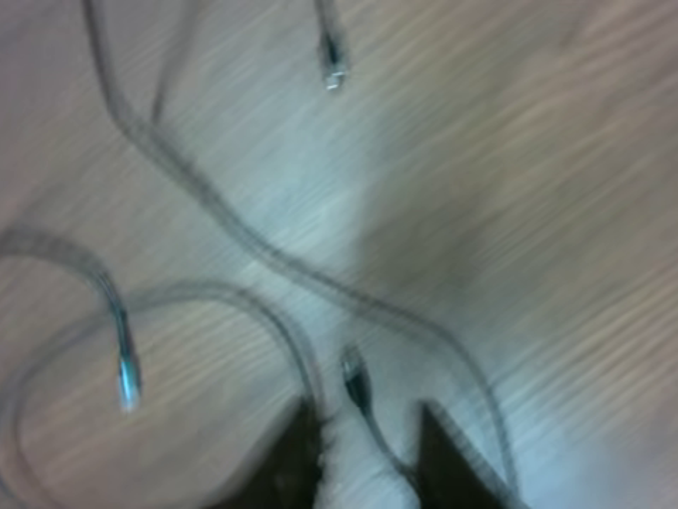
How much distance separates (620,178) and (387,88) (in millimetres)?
172

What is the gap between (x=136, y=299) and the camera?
32.6cm

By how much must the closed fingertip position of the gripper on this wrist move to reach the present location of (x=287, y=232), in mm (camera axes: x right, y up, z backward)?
(-42, 49, -221)

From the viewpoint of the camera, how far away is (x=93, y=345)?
33.1 centimetres

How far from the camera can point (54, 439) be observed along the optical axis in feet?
1.118

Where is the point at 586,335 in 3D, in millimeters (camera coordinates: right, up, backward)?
(178, -58, -315)

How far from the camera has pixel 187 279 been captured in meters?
0.323

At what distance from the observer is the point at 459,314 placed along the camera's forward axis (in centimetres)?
31.7

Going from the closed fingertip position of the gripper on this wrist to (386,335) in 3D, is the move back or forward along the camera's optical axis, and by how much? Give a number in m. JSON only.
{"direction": "forward", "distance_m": 0.227}

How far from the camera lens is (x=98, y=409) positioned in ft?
1.105

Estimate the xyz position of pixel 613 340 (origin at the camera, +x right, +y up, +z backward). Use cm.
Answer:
(19.8, -6.2, -31.4)

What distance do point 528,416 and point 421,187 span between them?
0.184 meters

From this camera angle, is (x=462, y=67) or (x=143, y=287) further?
(x=143, y=287)

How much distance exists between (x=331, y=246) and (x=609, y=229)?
194mm

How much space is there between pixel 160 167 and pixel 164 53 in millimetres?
74

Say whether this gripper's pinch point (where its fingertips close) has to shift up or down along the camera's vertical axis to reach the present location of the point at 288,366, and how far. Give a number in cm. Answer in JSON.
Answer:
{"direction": "down", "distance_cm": 4.5}

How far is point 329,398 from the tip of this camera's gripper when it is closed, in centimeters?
24.4

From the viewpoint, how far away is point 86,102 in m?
0.312

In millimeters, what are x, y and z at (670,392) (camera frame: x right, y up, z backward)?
(244, -102, -317)

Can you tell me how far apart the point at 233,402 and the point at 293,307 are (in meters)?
0.081

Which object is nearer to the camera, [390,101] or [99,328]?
[390,101]

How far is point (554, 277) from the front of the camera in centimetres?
31.1

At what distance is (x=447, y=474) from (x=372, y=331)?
0.258 m

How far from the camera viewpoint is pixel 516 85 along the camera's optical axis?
297mm
